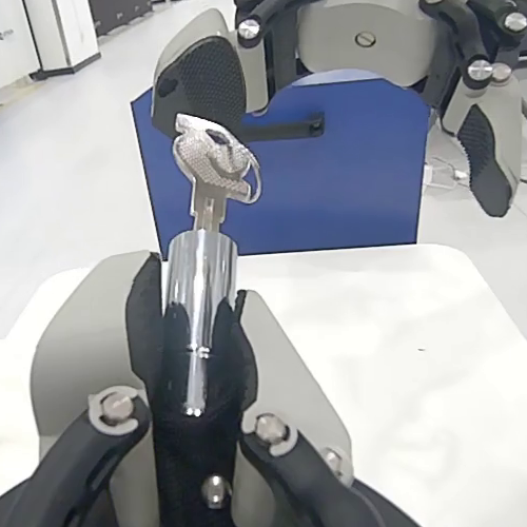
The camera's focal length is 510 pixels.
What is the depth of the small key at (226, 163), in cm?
15.1
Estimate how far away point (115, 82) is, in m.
5.258
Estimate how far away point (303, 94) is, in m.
0.659
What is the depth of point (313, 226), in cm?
74.6
